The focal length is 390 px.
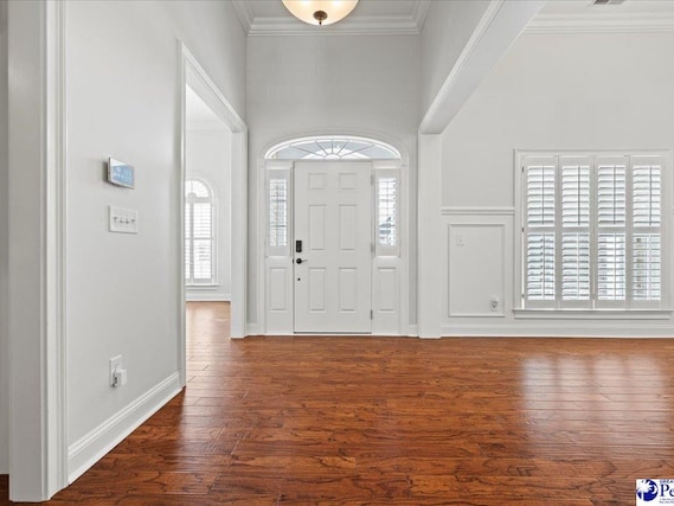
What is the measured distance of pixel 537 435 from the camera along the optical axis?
214cm

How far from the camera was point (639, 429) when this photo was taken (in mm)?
2235

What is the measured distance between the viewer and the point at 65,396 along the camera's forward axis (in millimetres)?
1651

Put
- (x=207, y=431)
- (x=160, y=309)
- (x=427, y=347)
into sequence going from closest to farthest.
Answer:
(x=207, y=431), (x=160, y=309), (x=427, y=347)

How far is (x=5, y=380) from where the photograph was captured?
1.74 meters

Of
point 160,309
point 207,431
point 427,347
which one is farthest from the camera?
point 427,347

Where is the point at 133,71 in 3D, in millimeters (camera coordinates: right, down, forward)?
(-1161, -1033, 2240)

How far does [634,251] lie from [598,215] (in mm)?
606

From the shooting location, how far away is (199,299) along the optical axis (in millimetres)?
8331

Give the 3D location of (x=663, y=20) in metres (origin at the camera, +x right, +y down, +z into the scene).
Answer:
(3.87, -2.75, 4.66)

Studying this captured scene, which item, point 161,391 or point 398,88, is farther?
point 398,88

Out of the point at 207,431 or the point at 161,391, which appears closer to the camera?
the point at 207,431

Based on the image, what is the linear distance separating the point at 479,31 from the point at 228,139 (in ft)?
22.8

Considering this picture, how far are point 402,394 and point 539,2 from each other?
247 cm

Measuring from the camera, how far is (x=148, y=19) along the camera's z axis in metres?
2.42

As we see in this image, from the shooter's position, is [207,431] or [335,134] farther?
[335,134]

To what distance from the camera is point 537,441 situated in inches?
81.7

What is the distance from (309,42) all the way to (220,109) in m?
1.65

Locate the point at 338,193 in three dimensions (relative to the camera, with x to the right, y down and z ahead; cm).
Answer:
(1, -72, 479)

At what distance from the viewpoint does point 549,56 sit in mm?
4766

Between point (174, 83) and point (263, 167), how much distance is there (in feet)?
6.67

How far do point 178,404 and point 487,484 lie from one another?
191 centimetres

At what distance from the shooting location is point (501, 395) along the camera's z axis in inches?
109
